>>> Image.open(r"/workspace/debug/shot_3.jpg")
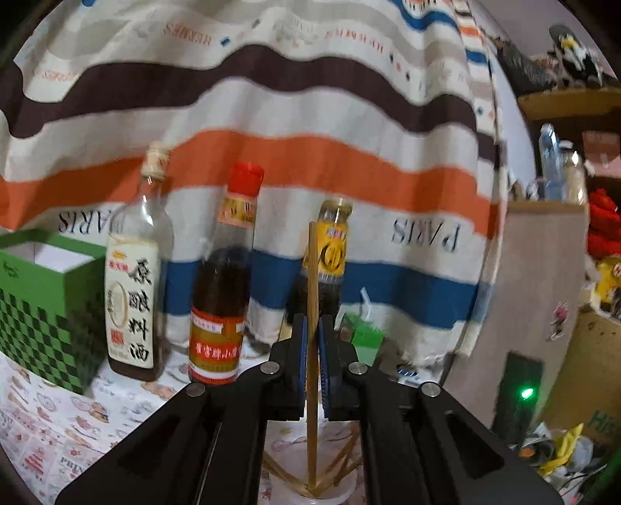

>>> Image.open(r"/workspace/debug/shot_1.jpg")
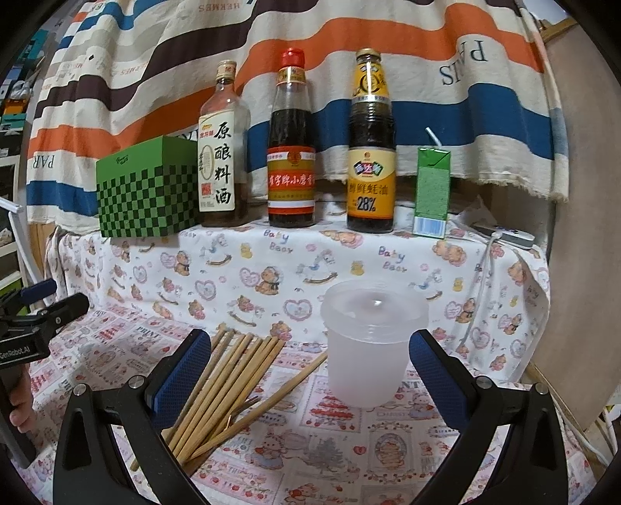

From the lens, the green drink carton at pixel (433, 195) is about 24.3 centimetres away.
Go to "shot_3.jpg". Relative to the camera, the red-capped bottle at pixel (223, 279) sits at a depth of 22.7 centimetres.
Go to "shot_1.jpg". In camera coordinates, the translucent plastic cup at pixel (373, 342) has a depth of 16.3 centimetres.
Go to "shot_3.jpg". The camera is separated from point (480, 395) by 26.3 centimetres.
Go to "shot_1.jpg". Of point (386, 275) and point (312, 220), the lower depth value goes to point (386, 275).
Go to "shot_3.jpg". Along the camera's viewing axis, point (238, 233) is 23.1 centimetres out.
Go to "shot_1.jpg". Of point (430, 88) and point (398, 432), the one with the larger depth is point (430, 88).
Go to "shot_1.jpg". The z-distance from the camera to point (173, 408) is 6.3 centimetres.
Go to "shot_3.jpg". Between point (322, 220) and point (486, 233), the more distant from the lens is point (486, 233).
